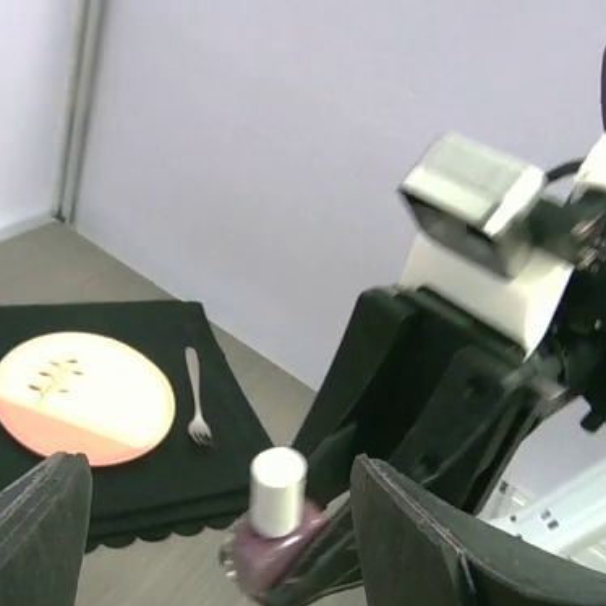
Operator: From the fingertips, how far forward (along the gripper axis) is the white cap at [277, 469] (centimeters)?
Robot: Around 2.9cm
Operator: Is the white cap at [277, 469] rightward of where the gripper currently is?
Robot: Yes
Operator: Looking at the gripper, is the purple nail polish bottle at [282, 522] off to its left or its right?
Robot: Right
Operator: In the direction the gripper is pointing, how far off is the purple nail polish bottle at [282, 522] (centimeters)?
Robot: Around 2.0cm
